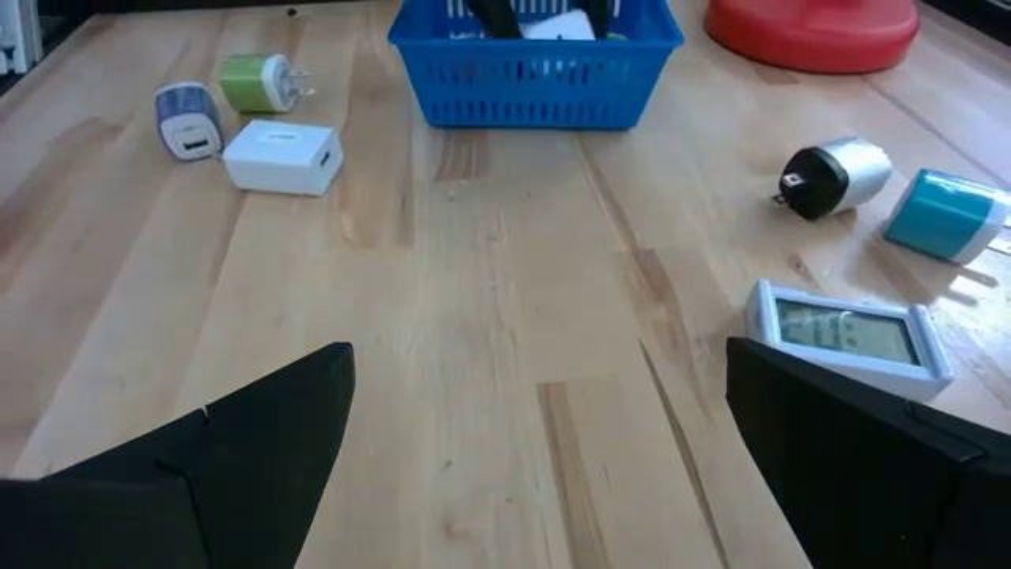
1. What's the white charger @ (281, 157)'s width? Use centimeters.
Maybe 3.7 centimetres.
2. I'm wondering how far the white charger @ (281, 157) is from the basket @ (499, 84). Use centimeters.
About 11.9 centimetres.
